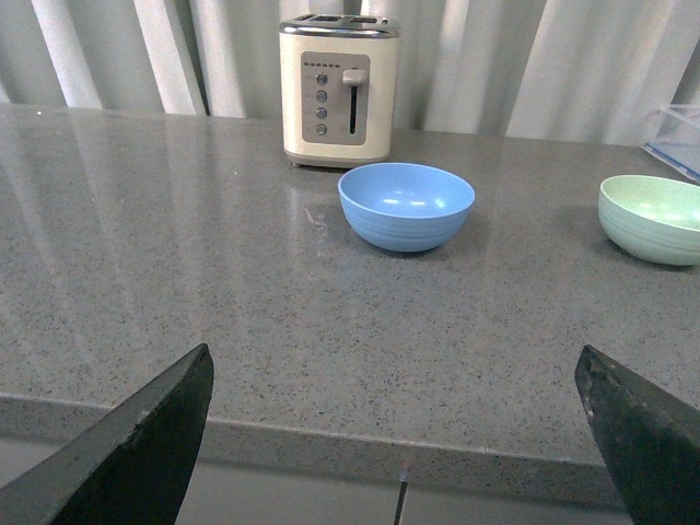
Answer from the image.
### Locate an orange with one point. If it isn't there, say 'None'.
None

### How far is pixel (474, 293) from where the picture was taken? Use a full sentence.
Relative to the camera, pixel (474, 293) sits at a depth of 37.3 cm.

